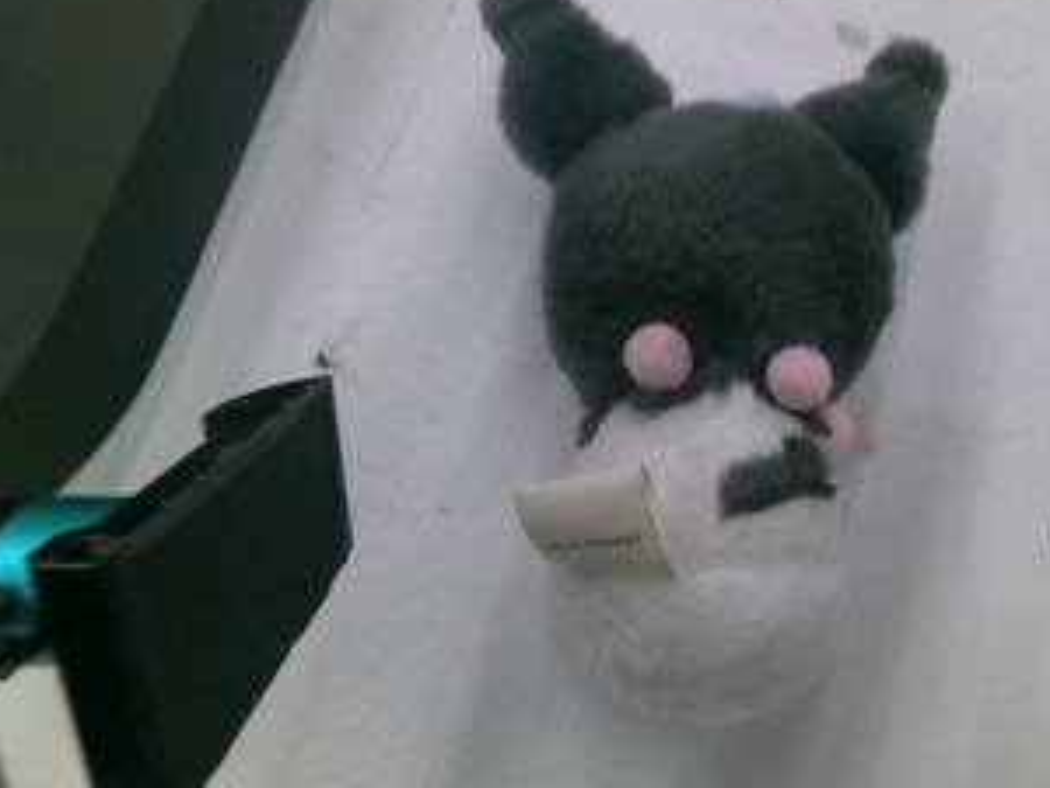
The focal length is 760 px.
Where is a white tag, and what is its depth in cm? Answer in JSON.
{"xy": [586, 516], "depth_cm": 9.7}
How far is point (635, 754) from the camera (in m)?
0.147
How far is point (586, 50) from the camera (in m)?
0.138
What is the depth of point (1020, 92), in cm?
17.7
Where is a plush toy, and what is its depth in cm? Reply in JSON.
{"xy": [733, 204], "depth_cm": 11.6}
